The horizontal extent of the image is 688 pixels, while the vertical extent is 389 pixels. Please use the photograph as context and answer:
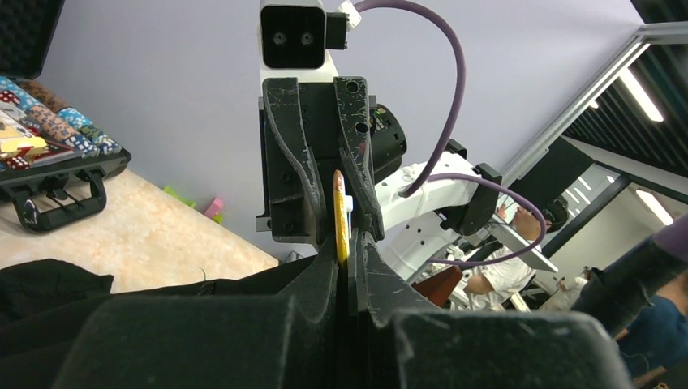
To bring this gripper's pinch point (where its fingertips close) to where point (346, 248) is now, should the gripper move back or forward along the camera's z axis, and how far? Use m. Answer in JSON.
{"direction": "back", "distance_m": 0.031}

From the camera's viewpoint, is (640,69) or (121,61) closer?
(121,61)

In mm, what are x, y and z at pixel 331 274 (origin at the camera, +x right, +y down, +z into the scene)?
(-5, 22, 97)

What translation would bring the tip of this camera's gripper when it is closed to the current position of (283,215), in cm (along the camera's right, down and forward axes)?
(-4.0, -0.6, 6.2)

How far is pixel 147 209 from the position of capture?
64.1 centimetres

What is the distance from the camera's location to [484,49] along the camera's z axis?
2.473 feet

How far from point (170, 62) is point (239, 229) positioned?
0.38m

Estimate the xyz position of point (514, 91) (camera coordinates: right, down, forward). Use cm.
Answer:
(38.1, -23.7, 80.4)

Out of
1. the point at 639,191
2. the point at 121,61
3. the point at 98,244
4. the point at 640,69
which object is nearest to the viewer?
the point at 98,244

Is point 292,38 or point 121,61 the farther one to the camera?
point 121,61

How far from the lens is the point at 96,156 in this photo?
22.20 inches

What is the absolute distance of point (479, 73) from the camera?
30.44 inches

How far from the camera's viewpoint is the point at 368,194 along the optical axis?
0.17 meters

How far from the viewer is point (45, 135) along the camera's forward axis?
530 millimetres

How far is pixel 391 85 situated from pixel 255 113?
0.955 ft

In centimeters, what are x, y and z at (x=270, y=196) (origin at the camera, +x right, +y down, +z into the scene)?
(-4.8, 0.1, 21.3)

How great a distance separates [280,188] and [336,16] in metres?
0.13

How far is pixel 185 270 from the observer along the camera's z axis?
58.6 cm

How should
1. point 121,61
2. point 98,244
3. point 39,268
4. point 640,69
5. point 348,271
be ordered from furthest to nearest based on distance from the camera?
1. point 640,69
2. point 121,61
3. point 98,244
4. point 39,268
5. point 348,271

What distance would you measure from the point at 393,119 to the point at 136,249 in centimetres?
46.5

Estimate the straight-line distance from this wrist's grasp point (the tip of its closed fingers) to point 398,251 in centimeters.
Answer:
42.2

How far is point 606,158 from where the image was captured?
4.29 m

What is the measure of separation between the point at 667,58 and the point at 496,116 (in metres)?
3.33

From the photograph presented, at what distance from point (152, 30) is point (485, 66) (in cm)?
68.0

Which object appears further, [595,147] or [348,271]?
[595,147]

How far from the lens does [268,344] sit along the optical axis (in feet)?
0.10

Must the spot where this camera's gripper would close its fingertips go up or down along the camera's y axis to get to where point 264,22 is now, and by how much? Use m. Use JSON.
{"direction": "up", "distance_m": 0.131}
